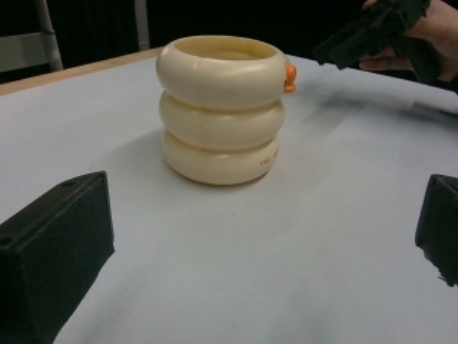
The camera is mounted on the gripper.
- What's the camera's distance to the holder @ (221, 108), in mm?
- 214 mm
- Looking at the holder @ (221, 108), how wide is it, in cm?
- 9.7 cm
